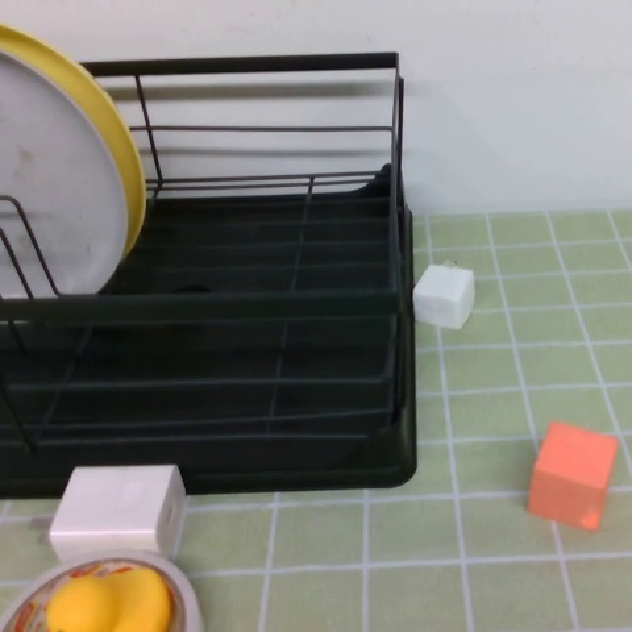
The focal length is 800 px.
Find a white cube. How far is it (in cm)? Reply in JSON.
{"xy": [444, 290], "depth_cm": 54.4}
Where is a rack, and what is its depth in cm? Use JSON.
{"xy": [242, 352], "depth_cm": 50.2}
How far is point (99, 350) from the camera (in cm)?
50.3
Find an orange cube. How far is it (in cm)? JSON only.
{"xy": [570, 479], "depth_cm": 40.5}
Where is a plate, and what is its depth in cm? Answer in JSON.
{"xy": [49, 158], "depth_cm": 50.7}
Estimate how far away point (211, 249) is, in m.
0.59
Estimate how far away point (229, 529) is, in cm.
42.3
